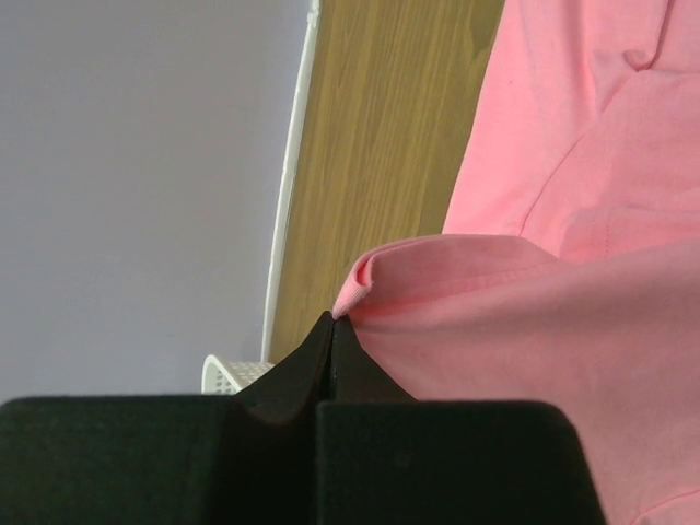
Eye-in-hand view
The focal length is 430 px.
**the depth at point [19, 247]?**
0.44 m

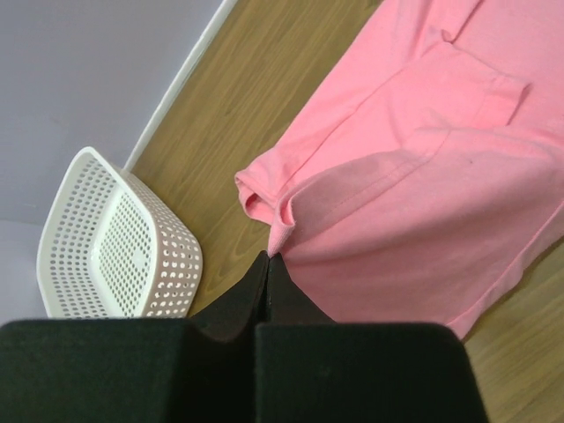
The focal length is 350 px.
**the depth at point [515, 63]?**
0.26 m

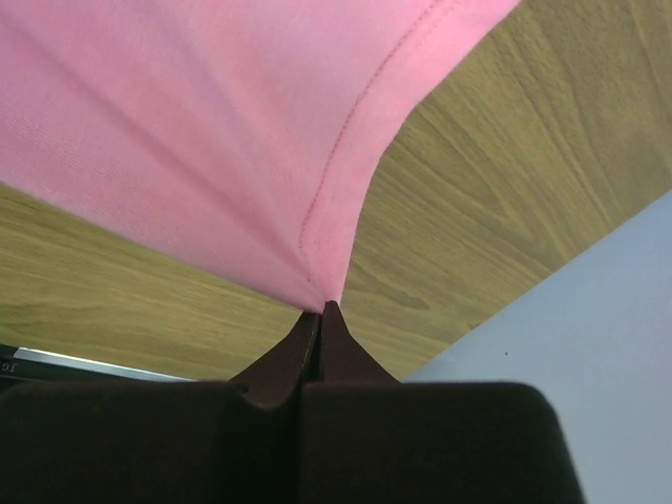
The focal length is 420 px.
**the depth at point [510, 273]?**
0.27 m

